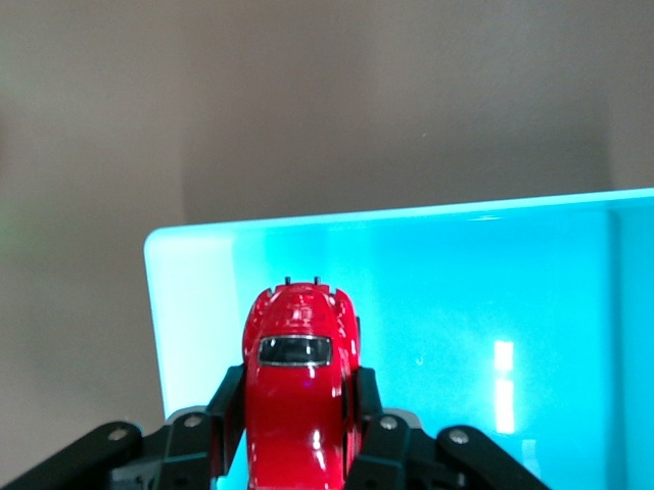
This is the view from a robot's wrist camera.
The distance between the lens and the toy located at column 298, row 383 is 13 centimeters.
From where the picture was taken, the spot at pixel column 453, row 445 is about 10 centimeters away.
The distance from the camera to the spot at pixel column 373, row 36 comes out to 27 centimeters.
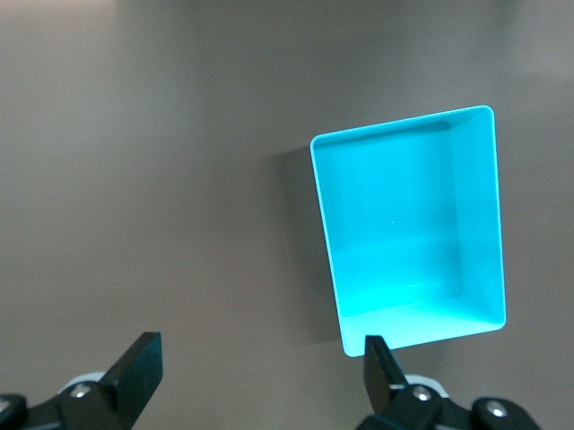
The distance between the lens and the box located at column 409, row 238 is 55 centimeters.
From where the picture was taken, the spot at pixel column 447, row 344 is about 58 centimeters away.
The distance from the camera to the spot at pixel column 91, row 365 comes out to 56 centimeters.
